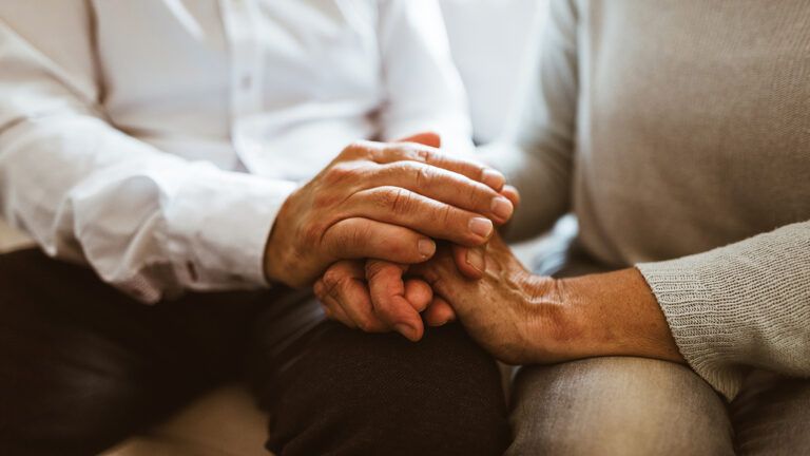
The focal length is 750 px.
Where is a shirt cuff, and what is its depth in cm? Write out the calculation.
Position in the image: (223, 228)
Edges: (191, 288), (250, 175)
Apparent span = sqrt((250 - 191)^2 + (288 - 175)^2) = 127 px
Actual span: about 9.1 cm
Distance from the camera = focal length * actual span / apparent span = 750 * 9.1 / 127 = 53.7 cm
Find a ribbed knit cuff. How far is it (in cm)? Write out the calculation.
Position in the image: (697, 321)
Edges: (664, 262), (736, 394)
Apparent span = sqrt((736 - 664)^2 + (394 - 262)^2) = 150 px
Actual span: about 8.9 cm
Distance from the camera = focal length * actual span / apparent span = 750 * 8.9 / 150 = 44.5 cm
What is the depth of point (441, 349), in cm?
47.9
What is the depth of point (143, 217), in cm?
53.9
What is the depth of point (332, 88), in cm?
67.2
